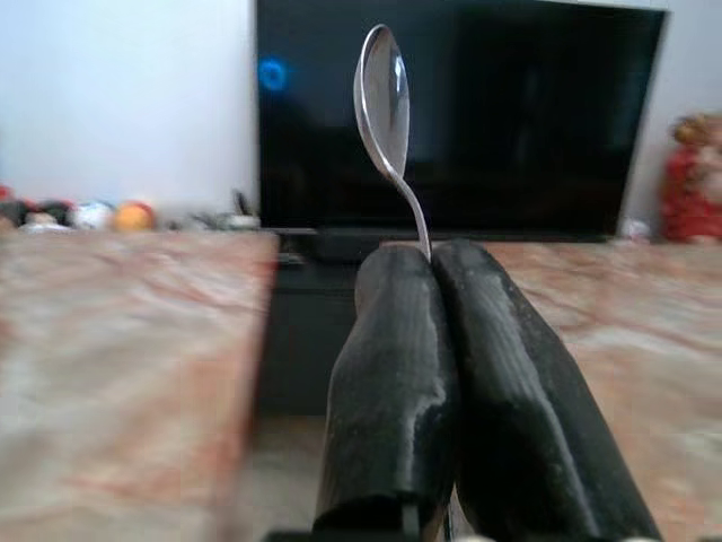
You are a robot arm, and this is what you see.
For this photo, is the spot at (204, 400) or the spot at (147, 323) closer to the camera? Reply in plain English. The spot at (204, 400) is the nearer one.
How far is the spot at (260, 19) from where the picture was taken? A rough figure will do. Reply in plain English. Somewhere near 110 centimetres.
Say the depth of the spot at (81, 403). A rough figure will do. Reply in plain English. That's 32 centimetres.
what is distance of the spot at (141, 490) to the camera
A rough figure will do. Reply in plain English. Close to 25 centimetres.
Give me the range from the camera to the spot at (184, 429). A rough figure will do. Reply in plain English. 30 centimetres, roughly.
